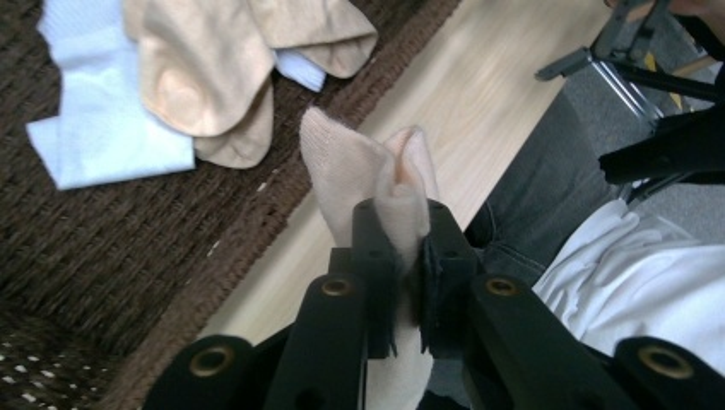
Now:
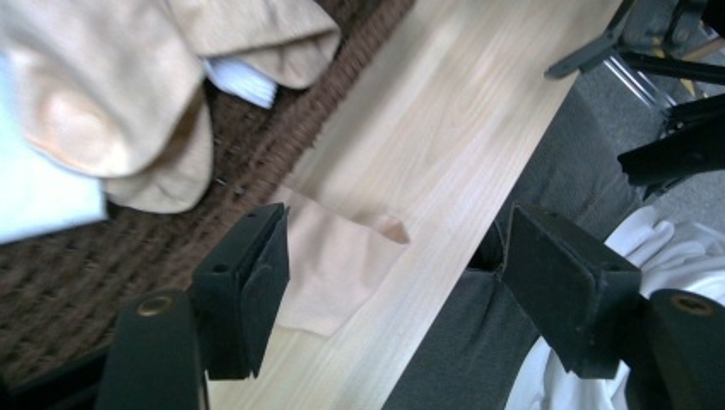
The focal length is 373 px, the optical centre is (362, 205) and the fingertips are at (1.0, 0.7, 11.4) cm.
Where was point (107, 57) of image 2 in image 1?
[215, 46]
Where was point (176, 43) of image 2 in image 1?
[257, 37]
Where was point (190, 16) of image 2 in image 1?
[265, 16]
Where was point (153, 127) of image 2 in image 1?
[239, 100]
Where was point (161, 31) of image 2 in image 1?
[248, 28]
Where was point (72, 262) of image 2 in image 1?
[165, 201]
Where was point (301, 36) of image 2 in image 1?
[349, 37]
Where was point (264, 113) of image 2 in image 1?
[313, 96]
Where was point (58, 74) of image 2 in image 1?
[173, 56]
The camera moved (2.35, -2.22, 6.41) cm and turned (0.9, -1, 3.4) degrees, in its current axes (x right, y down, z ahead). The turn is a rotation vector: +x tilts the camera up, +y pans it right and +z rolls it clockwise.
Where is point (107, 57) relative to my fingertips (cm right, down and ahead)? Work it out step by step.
Match in image 1: (215, 46)
Lens distortion: small
With the camera's turn undone = (215, 46) rotated by (-0.9, 1, -3.4) degrees = (215, 63)
Disparity in x = 215 - 107 = 108 px
Pixels from centre = 215 - 362 = -147 px
Depth = (focal length * move right - pixels from centre * move ahead) / disparity = (373 * 2.35 - (-147) * 6.41) / 108 = (876.55 - (-942.27)) / 108 = 1818.82 / 108 = 16.8 cm
Right of the camera: about -11.6 cm
Down from the camera: about -6.8 cm
Offset = (right, down, depth) - fingertips = (-11.6, -6.8, 16.8) - (1.0, 0.7, 11.4) = (-12.6, -7.5, 5.4) cm
Between the fingers? no
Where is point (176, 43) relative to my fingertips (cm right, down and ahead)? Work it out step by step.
Match in image 1: (257, 37)
Lens distortion: small
With the camera's turn undone = (257, 37) rotated by (-0.9, 1, -3.4) degrees = (255, 51)
Disparity in x = 255 - 176 = 79 px
Pixels from centre = 255 - 362 = -107 px
Depth = (focal length * move right - pixels from centre * move ahead) / disparity = (373 * 2.35 - (-107) * 6.41) / 79 = (876.55 - (-685.87)) / 79 = 1562.42 / 79 = 19.8 cm
Right of the camera: about -10.0 cm
Down from the camera: about -8.7 cm
Offset = (right, down, depth) - fingertips = (-10.0, -8.7, 19.8) - (1.0, 0.7, 11.4) = (-11.0, -9.4, 8.4) cm
Between the fingers? no
